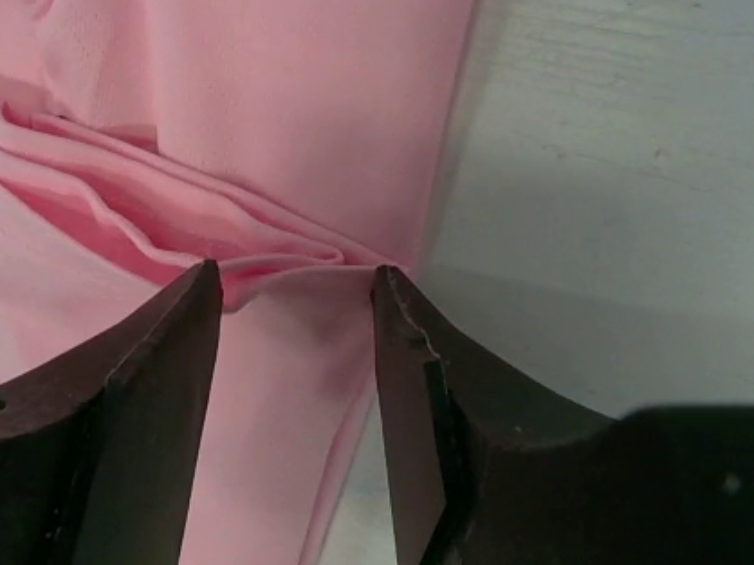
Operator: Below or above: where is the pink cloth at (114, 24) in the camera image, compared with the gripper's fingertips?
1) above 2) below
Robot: 1)
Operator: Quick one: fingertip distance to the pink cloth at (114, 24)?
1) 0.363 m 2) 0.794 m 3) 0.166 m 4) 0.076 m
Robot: 4)
